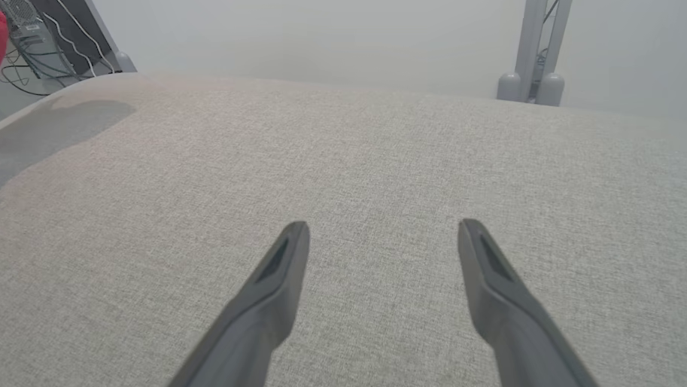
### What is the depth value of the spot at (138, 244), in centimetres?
Close to 27.2 centimetres.

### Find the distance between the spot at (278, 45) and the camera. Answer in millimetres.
The depth is 800 millimetres.

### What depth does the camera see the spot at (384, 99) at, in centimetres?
Looks like 39.2 centimetres.

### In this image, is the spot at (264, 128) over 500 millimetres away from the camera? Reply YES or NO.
NO.

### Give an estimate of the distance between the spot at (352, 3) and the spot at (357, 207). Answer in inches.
About 21.4 inches apart.

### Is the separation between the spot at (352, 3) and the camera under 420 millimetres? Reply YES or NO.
NO.

